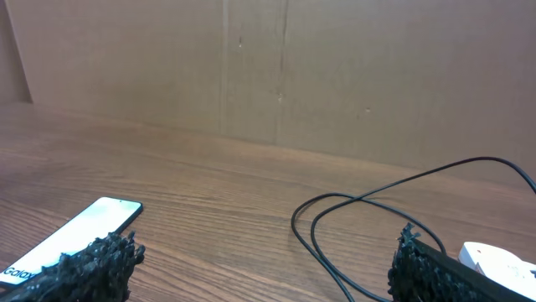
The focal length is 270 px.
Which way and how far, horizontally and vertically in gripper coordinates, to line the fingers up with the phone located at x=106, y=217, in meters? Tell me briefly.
Shift 0.224 m to the left and 0.173 m down.
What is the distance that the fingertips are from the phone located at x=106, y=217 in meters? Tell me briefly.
About 0.365 m straight-line.
